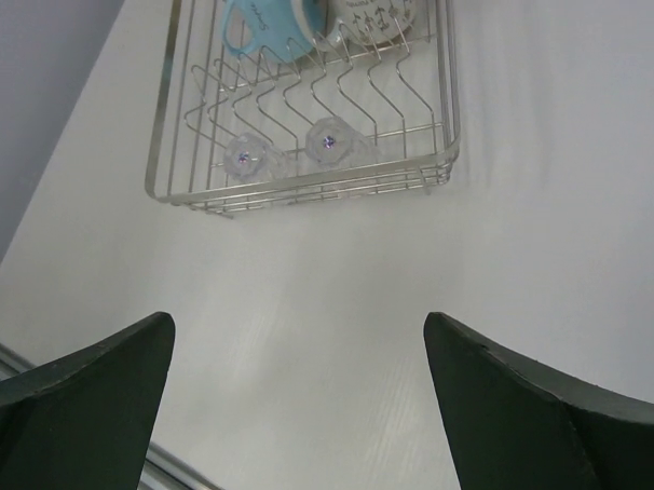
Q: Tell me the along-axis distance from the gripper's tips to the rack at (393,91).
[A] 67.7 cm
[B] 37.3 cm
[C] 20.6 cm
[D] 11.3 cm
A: B
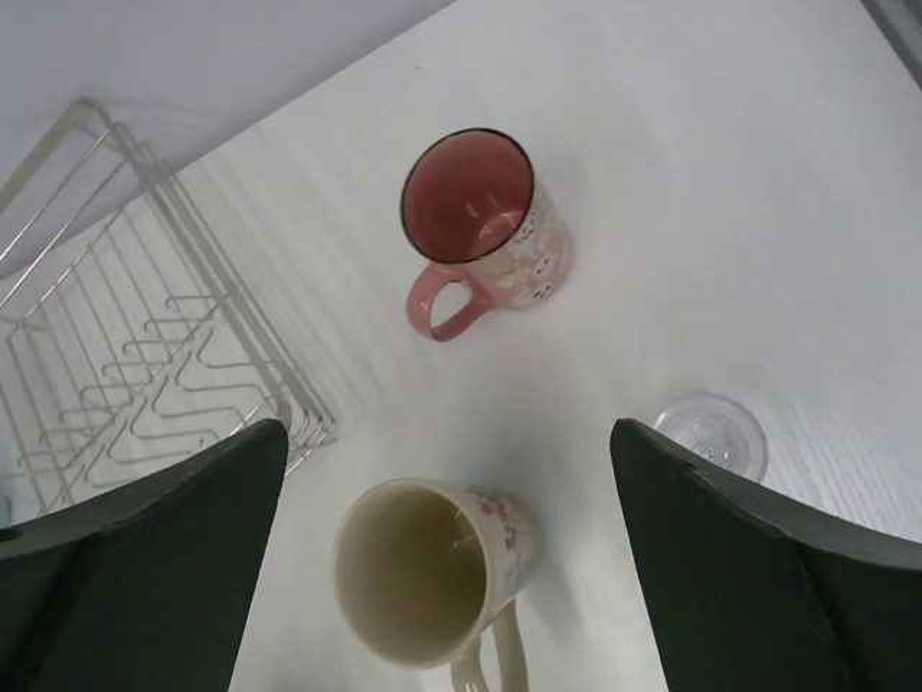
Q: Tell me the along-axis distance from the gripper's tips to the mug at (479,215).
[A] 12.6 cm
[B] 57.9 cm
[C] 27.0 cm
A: C
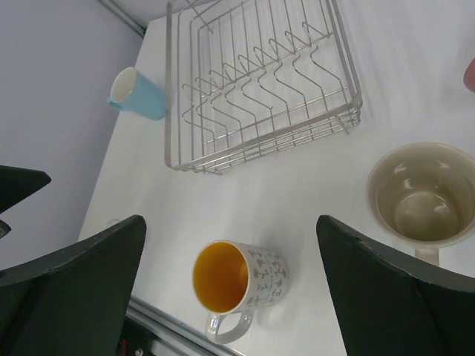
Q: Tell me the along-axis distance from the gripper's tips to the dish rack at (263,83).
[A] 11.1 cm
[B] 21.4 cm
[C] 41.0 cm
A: C
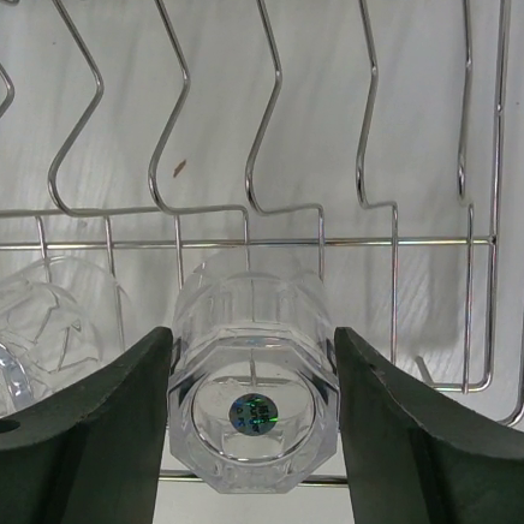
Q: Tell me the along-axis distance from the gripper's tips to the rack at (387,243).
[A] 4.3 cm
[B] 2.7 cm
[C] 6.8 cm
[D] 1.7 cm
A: C
